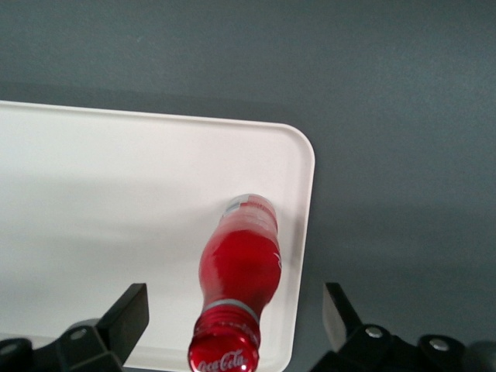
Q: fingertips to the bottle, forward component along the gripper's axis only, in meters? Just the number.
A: 0.011
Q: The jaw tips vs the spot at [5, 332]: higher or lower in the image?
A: higher
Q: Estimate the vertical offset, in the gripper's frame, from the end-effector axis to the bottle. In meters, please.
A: up 0.011
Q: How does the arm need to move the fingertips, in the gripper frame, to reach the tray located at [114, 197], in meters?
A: left 0.128 / up 0.024 / forward 0.146
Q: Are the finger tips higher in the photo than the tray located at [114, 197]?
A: no
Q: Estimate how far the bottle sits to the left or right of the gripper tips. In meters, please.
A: right 0.004
